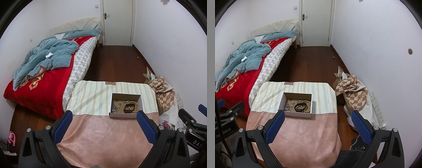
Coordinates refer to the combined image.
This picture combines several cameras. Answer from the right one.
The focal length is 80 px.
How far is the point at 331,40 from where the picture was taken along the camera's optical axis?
2.116 m

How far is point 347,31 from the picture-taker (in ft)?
3.576

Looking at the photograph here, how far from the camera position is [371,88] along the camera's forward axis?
0.768 m

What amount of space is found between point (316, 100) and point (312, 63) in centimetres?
120.2

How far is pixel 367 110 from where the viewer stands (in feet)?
2.344

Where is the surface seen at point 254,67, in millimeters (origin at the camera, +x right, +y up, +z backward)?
(-653, 202, -599)

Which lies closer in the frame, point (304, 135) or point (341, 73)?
point (304, 135)

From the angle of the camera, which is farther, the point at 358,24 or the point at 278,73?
the point at 278,73

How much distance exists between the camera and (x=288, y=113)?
0.394m

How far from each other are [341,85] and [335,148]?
64.3cm

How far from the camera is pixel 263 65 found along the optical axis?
69.3 centimetres

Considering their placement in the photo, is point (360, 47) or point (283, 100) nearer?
point (283, 100)

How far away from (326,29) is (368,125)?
245.1 cm

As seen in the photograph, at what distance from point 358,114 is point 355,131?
889mm

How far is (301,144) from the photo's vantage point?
0.322 meters

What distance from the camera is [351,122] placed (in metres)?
0.729

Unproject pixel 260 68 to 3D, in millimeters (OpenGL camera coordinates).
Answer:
(-591, 197, -647)

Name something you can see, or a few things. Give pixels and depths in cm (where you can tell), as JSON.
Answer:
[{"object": "shallow white cardboard box", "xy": [282, 100], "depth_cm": 42.6}, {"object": "closed door", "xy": [316, 23], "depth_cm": 166.0}, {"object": "black band", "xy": [300, 106]}, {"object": "silver chain", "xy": [287, 107]}, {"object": "wooden bead bracelet", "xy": [309, 105]}]
